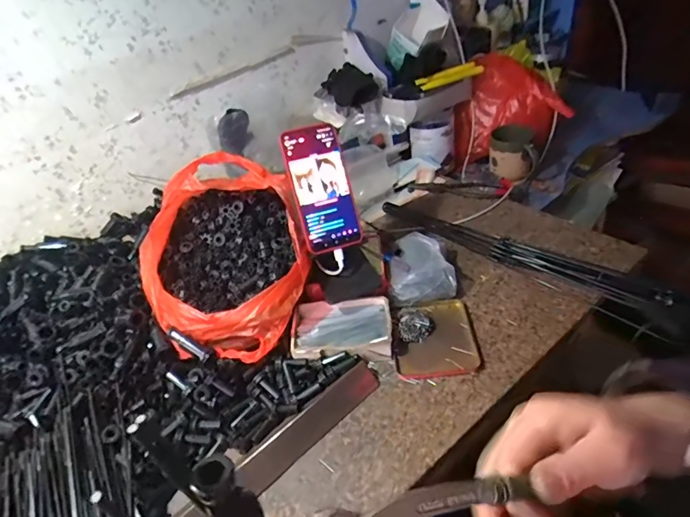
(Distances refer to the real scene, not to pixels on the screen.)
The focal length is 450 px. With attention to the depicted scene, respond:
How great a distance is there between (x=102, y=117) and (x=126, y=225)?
18.0 cm

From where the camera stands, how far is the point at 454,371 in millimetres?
548

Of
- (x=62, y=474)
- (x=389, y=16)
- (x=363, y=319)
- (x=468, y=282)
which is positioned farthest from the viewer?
(x=389, y=16)

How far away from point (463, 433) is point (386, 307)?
184 millimetres

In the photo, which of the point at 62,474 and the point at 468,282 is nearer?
the point at 62,474

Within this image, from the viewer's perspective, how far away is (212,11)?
0.77m

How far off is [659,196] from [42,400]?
1.61 metres

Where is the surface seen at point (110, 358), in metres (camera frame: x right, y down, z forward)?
(-0.293, 0.126, 0.563)

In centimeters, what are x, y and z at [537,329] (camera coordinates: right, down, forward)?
(24.4, 9.0, 57.1)

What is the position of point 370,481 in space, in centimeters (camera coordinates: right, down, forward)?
(2.6, 22.8, 45.9)

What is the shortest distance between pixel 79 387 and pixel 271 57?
2.130 ft

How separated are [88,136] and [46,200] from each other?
125 mm

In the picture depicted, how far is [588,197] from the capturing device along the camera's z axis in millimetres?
1085

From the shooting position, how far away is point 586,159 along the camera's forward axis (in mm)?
1189

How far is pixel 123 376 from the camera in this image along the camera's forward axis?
554mm

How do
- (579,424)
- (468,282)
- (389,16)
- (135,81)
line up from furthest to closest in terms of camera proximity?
(389,16) > (135,81) > (468,282) > (579,424)

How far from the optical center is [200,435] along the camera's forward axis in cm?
50.8

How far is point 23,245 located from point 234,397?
0.47 meters

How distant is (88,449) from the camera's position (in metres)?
0.49

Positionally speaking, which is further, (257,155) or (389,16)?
(389,16)

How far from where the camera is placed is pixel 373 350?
22.02 inches

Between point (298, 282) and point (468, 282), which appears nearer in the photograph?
point (298, 282)

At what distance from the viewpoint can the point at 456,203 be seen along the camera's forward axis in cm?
82.7
